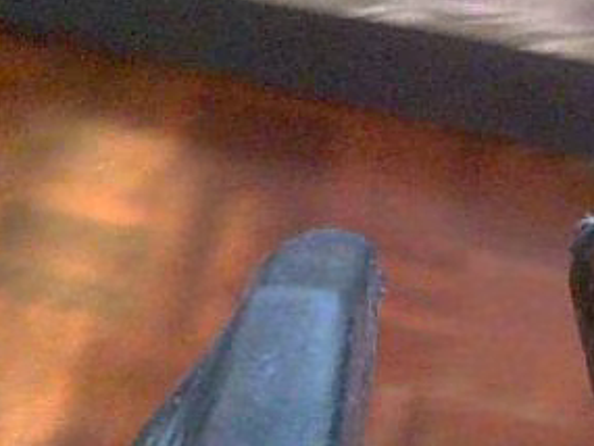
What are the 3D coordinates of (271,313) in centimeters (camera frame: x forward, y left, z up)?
(7.3, 0.2, -0.8)

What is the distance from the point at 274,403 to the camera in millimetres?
63

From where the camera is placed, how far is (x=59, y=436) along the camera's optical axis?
2.400ft

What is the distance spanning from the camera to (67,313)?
75.4 cm

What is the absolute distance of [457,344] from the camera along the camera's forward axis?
2.319 ft

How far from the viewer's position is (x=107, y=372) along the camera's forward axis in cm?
73.6

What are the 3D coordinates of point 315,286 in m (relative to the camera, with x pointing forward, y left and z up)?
(0.077, -0.002, -0.006)

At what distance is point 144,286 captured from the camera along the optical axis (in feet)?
2.457

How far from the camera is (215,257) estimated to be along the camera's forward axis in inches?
29.34

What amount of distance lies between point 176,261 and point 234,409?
694 mm

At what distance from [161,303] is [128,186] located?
114 millimetres

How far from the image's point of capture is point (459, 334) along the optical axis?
27.86 inches

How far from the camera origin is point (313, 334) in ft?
0.229

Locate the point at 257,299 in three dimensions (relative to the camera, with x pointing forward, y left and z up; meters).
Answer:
(0.076, 0.003, -0.007)
